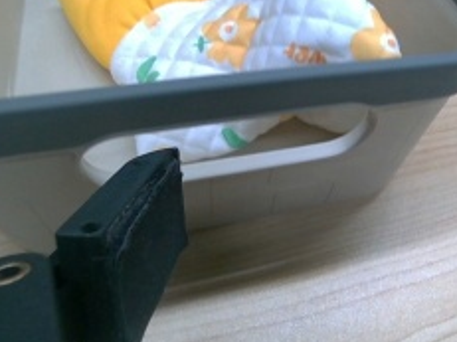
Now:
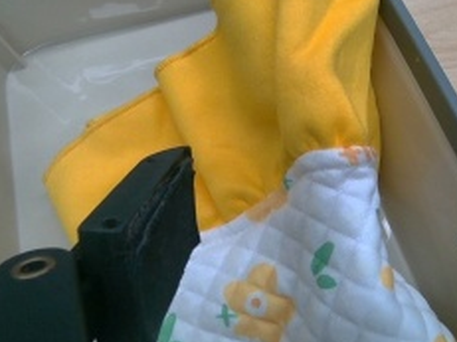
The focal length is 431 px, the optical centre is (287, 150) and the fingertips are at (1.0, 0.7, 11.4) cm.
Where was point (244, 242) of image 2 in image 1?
[223, 2]
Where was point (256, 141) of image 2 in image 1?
out of view
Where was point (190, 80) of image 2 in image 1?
out of view
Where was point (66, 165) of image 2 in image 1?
out of view
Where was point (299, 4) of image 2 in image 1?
out of view
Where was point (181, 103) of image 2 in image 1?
out of view
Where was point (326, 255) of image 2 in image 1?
out of view
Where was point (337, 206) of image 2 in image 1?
out of view
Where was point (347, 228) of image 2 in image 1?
out of view
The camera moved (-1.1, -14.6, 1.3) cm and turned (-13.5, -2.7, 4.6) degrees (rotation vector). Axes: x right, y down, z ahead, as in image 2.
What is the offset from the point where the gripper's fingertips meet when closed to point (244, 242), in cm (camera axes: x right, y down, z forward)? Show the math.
In image 1: (223, 2)
Lens distortion: small
Corrected for the turn = (223, 2) rotated by (13.5, 2.7, -4.6) degrees = (220, -117)
Parallax in y = -117 − 242 = -359 px
Pixels from centre = -117 − 150 = -267 px
Depth = (focal length × move down − pixels from centre × move ahead) / parallax = (431 × (-14.6) − (-267) × 1.3) / (-359) = (-6292.6 − (-347.1)) / (-359) = -5945.5 / (-359) = 16.6 cm
Right of the camera = (x − centre x) × depth / focal length = (244 − 287) × 16.6 / 431 = -1.7 cm
Down from the camera = (y − centre y) × depth / focal length = (242 − 150) × 16.6 / 431 = 3.5 cm
Offset = (right, down, depth) − fingertips = (-1.7, 3.5, 16.6) − (1.0, 0.7, 11.4) = (-2.7, 2.8, 5.2) cm
Would the fingertips close on that exact spot? no
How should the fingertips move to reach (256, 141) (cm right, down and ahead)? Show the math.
In image 1: out of view, so can't triangulate
Depth by eye ≈ 17.2 cm
Right of the camera = (x − centre x) × depth / focal length = (256 − 287) × 17.2 / 431 = -1.2 cm
Down from the camera = (y − centre y) × depth / focal length = (141 − 150) × 17.2 / 431 = -0.4 cm
Offset = (right, down, depth) − fingertips = (-1.2, -0.4, 17.2) − (1.0, 0.7, 11.4) = (-2.2, -1.1, 5.8) cm
Would the fingertips close on that exact spot? no
